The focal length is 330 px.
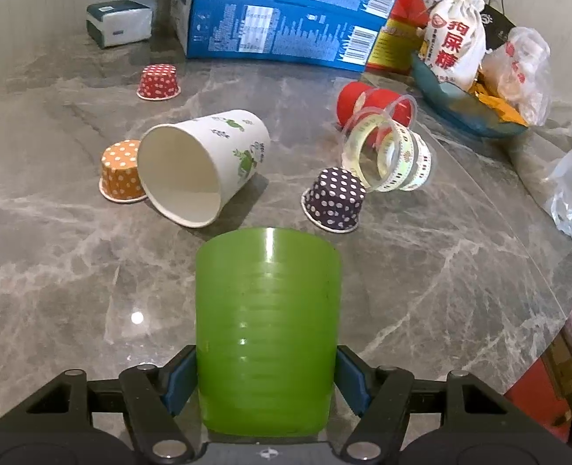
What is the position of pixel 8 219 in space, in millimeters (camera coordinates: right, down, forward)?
(-206, -18, 181)

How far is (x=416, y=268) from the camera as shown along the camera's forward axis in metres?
0.246

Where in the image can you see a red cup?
[358,101]

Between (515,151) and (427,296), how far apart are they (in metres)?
0.424

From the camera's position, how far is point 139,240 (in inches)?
7.87

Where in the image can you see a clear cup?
[389, 154]

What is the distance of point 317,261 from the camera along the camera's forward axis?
124 mm

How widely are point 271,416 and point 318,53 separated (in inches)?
20.18

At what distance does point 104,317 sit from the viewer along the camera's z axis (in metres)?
0.161

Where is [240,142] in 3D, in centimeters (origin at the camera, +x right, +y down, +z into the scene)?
(-2.8, -5.8, 20.3)

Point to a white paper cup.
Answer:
(196, 167)

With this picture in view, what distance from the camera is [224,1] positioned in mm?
350

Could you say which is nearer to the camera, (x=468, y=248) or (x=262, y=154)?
(x=262, y=154)

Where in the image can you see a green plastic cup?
(268,330)

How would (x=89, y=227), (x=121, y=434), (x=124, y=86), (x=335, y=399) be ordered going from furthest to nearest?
(x=124, y=86) → (x=89, y=227) → (x=335, y=399) → (x=121, y=434)

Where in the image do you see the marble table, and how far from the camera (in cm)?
(46,273), 16.6 cm

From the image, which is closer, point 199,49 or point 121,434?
point 121,434

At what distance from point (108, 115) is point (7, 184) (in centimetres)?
12.4

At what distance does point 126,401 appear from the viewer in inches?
2.79

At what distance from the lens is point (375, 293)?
0.721 feet

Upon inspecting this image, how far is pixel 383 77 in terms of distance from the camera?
54.5 cm

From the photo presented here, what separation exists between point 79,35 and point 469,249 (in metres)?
0.703
